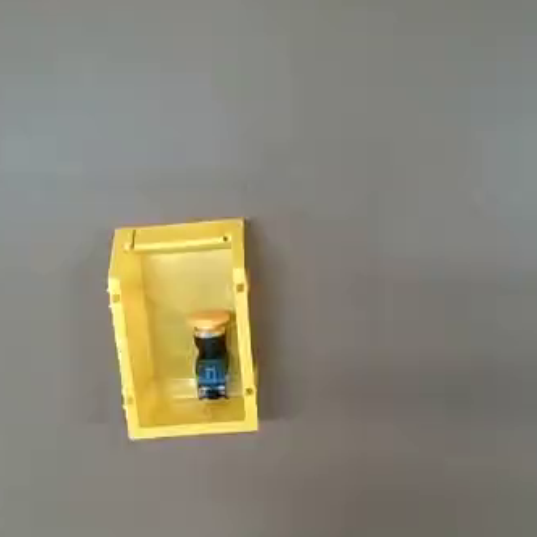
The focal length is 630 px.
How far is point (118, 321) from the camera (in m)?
0.529
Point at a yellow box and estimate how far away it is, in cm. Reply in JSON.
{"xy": [135, 348], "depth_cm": 55.6}
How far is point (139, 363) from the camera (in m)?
0.563
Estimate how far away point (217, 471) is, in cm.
63.4
